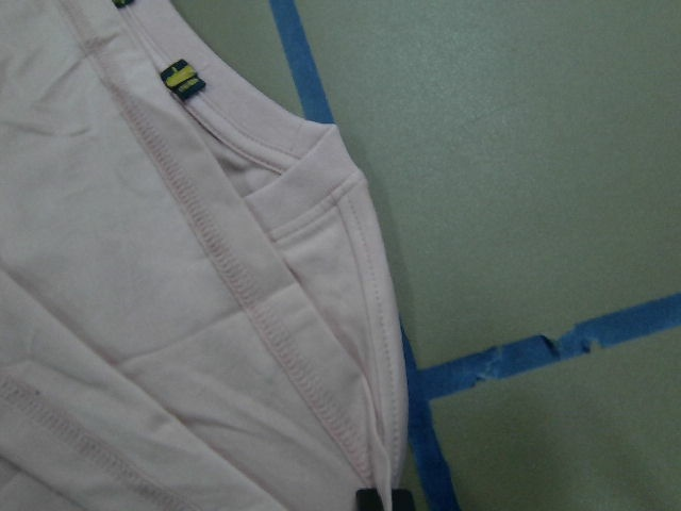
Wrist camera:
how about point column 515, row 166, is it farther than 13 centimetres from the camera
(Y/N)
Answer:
Y
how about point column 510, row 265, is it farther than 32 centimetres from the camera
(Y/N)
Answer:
N
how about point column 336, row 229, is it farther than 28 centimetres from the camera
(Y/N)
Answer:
N
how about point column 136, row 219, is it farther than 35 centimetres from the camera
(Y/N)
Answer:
N
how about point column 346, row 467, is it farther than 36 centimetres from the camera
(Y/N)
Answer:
N
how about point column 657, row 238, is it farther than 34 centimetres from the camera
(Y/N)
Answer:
N
